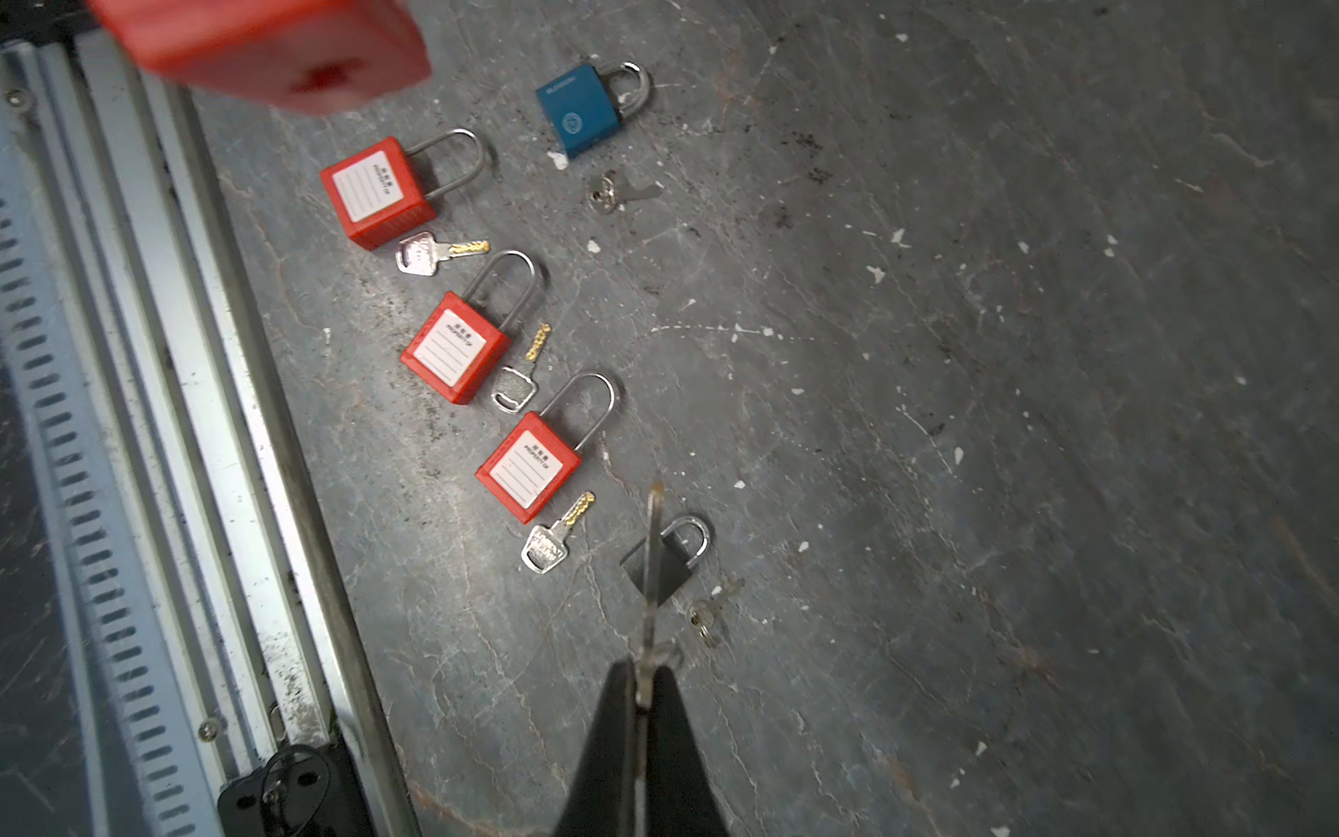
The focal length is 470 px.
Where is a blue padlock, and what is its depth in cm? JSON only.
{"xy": [583, 111], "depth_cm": 26.4}
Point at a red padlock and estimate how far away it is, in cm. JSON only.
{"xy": [527, 469], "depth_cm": 25.5}
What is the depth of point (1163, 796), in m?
0.280
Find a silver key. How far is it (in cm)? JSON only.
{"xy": [546, 545], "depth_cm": 27.3}
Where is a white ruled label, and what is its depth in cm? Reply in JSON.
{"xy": [365, 184], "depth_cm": 25.5}
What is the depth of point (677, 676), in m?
0.275
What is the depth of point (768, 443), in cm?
27.8
